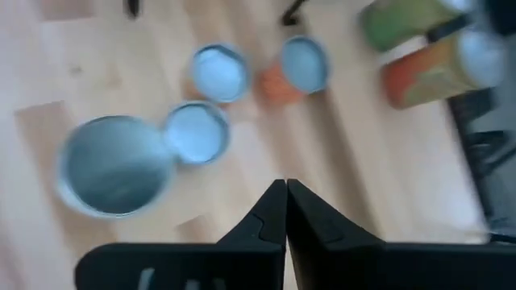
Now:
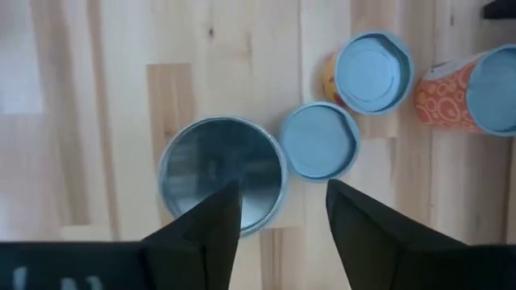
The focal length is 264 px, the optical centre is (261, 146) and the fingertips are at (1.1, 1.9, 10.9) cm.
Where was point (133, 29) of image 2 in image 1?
out of view
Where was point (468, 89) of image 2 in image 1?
[282, 66]
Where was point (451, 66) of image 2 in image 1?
[272, 57]
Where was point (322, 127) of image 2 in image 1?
[196, 121]
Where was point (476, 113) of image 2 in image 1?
[294, 82]
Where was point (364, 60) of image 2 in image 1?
[211, 65]
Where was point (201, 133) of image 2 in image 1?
[88, 138]
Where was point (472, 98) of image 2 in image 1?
[288, 72]
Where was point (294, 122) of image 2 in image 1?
[173, 122]
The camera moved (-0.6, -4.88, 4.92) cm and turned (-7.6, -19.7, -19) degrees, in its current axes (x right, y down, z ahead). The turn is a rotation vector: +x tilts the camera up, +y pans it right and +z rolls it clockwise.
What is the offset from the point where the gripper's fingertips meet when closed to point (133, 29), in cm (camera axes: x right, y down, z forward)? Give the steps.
In image 1: out of view, so can't triangulate
Estimated depth ≈ 22.0 cm
Right of the camera ≈ -10.8 cm
Down from the camera ≈ -9.9 cm
From the fingertips = (right, down, depth) - fingertips = (-10.8, -9.9, 22.0) - (1.1, 1.9, 10.9) = (-11.9, -11.8, 11.1) cm
Between the fingers? no
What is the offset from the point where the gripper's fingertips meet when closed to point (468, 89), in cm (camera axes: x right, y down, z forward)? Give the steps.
In image 1: (282, 66)
Lens distortion: small
Without the rotation = (282, 66) rotated by (7.6, 19.7, 19) degrees = (419, 44)
Parallax in x = 419 - 468 = -49 px
Pixels from centre = 419 - 261 = 158 px
Depth = (focal length × move right - pixels from centre × move ahead) / parallax = (264 × (-0.6) - 158 × 4.92) / (-49) = (-158.4 - 777.36) / (-49) = -935.76 / (-49) = 19.1 cm
Right of the camera ≈ 15.3 cm
Down from the camera ≈ -4.1 cm
From the fingertips = (right, down, depth) - fingertips = (15.3, -4.1, 19.1) - (1.1, 1.9, 10.9) = (14.2, -6.0, 8.2) cm
Between the fingers? no
